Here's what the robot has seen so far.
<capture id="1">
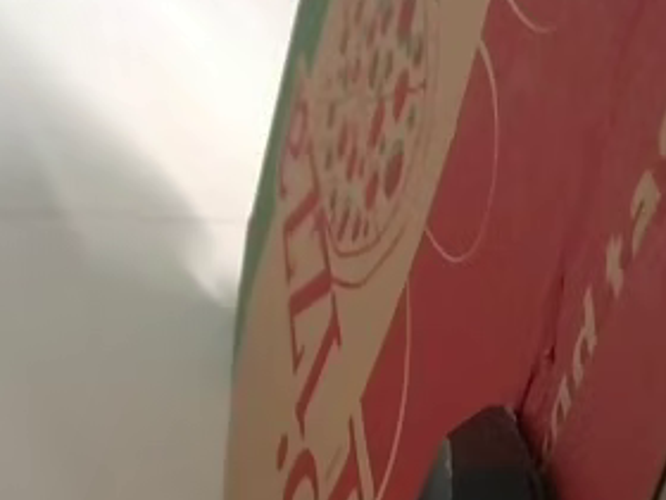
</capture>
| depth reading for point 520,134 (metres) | 0.10 |
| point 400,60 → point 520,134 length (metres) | 0.06 |
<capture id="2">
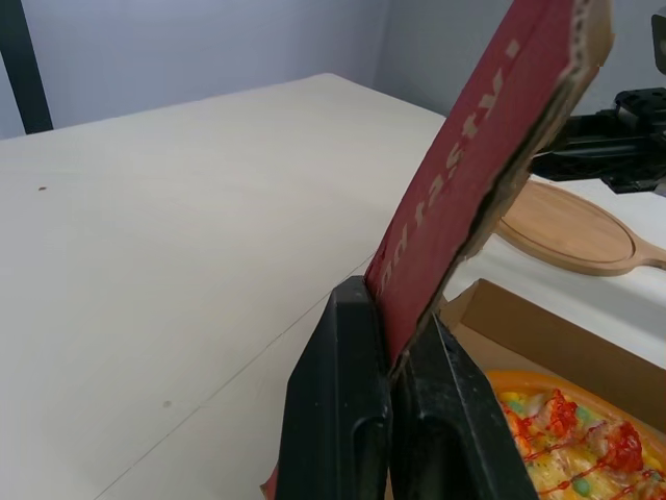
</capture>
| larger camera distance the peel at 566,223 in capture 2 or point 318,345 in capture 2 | peel at 566,223 in capture 2 |
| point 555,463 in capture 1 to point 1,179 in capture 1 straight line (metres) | 0.30 |
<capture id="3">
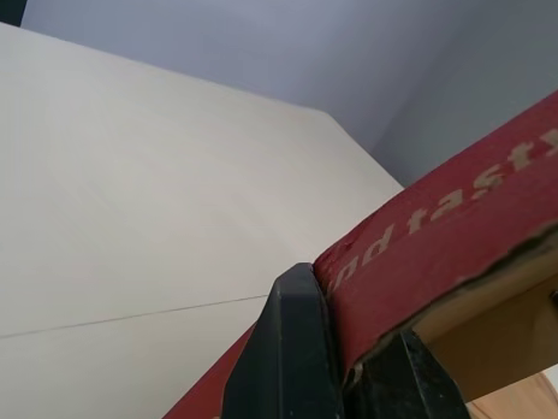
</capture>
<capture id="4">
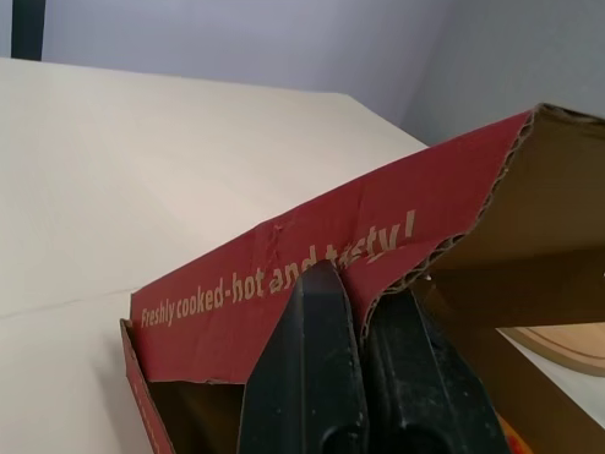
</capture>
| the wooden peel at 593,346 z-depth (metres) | 0.40 |
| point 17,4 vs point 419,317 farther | point 17,4 |
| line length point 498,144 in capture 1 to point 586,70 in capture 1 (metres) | 0.02 |
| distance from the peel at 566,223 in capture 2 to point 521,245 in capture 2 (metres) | 0.09 |
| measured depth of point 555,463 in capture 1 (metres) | 0.07 |
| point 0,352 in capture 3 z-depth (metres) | 0.22 |
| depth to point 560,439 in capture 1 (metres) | 0.07 |
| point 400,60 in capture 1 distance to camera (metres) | 0.16 |
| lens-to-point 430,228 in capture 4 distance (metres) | 0.08 |
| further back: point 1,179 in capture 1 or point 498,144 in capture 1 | point 1,179 in capture 1 |
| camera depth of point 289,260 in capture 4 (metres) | 0.11 |
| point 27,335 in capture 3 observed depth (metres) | 0.23 |
